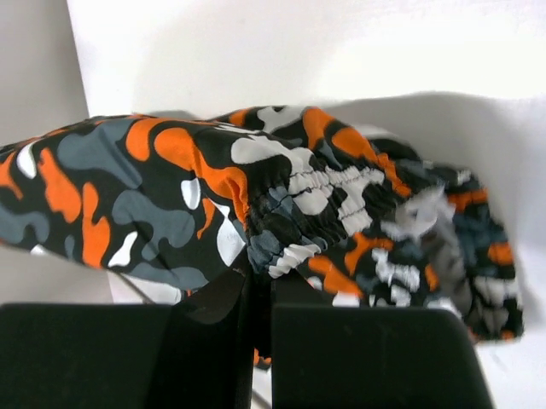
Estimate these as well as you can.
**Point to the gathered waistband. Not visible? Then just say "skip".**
(316, 192)

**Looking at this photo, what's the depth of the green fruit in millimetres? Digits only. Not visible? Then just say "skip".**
skip

